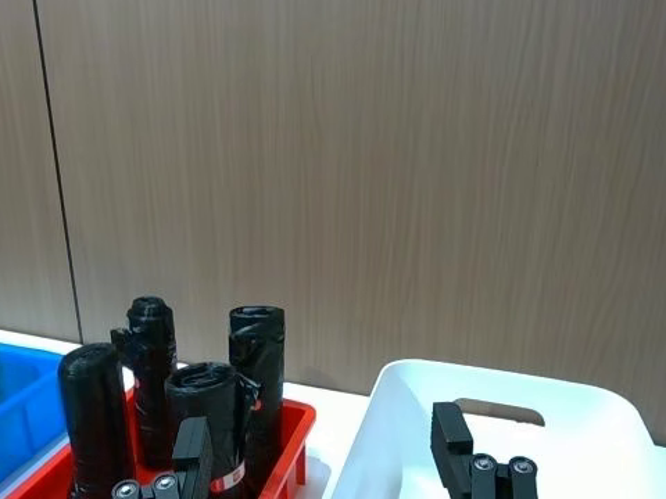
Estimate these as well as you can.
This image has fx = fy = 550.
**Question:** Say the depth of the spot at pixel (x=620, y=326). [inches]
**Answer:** 21.6in

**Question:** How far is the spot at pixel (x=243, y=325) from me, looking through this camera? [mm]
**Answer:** 441mm

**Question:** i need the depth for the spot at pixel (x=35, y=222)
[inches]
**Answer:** 27.1in

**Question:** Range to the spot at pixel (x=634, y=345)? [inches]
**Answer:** 21.7in

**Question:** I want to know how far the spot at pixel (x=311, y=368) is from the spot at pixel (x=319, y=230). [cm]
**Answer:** 17.1cm

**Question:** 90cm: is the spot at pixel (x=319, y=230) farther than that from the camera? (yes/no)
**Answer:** No

